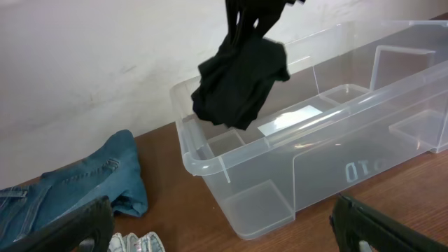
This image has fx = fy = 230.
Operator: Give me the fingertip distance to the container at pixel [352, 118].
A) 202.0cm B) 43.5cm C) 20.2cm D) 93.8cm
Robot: C) 20.2cm
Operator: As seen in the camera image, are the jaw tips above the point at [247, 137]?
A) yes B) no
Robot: B) no
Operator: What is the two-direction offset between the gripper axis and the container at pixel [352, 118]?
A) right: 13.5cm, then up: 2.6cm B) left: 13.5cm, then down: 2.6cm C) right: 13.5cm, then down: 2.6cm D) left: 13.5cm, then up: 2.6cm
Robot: C) right: 13.5cm, then down: 2.6cm
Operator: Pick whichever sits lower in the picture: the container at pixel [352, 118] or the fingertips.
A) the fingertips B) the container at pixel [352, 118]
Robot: A) the fingertips
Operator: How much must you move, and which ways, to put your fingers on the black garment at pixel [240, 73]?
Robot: Right: 1.9cm, then up: 1.0cm, then forward: 19.9cm.
